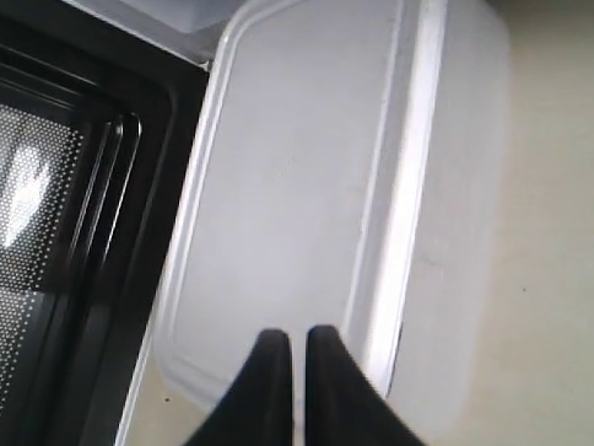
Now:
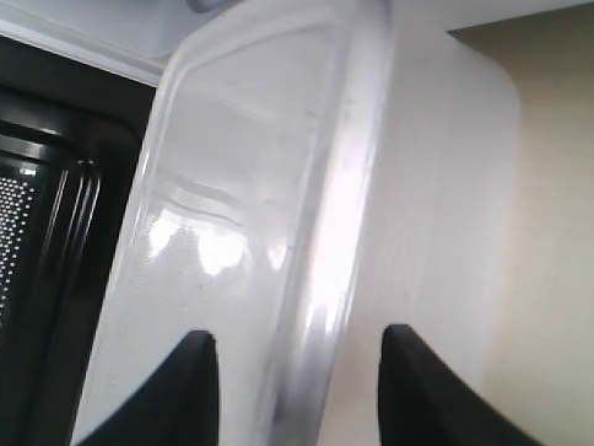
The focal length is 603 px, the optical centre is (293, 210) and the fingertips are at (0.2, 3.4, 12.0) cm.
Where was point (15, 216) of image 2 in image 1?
[67, 159]
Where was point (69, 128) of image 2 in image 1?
[117, 86]
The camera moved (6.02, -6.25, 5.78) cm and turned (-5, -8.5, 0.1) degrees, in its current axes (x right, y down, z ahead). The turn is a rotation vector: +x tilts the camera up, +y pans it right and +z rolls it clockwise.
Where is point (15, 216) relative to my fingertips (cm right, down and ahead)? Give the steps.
Same point in image 1: (67, 159)
Lens distortion: small
Without the rotation = (67, 159) rotated by (5, 8.5, -0.1) degrees = (162, 109)
Shift in x = 162 - 15 = 147 px
Pixels from centre = 162 - 293 = -131 px
Depth = (focal length * move right - pixels from centre * move ahead) / shift = (603 * 6.02 - (-131) * 5.78) / 147 = (3630.06 - (-757.18)) / 147 = 4387.24 / 147 = 29.8 cm
Right of the camera = (x - centre x) * depth / focal length = (15 - 293) * 29.8 / 603 = -13.7 cm
Down from the camera = (y - centre y) * depth / focal length = (216 - 210) * 29.8 / 603 = 0.3 cm
Offset = (right, down, depth) - fingertips = (-13.7, 0.3, 29.8) - (0.2, 3.4, 12.0) = (-13.9, -3.1, 17.8) cm
Between the fingers? no
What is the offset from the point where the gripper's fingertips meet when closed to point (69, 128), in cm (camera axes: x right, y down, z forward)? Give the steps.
Same point in image 1: (117, 86)
Lens distortion: small
Without the rotation = (117, 86) rotated by (5, 8.5, -0.1) degrees = (208, 35)
Shift in x = 208 - 69 = 139 px
Pixels from centre = 208 - 293 = -85 px
Depth = (focal length * move right - pixels from centre * move ahead) / shift = (603 * 6.02 - (-85) * 5.78) / 139 = (3630.06 - (-491.3)) / 139 = 4121.36 / 139 = 29.7 cm
Right of the camera = (x - centre x) * depth / focal length = (69 - 293) * 29.7 / 603 = -11.0 cm
Down from the camera = (y - centre y) * depth / focal length = (128 - 210) * 29.7 / 603 = -4.0 cm
Offset = (right, down, depth) - fingertips = (-11.0, -4.0, 29.7) - (0.2, 3.4, 12.0) = (-11.2, -7.4, 17.7) cm
Between the fingers? no
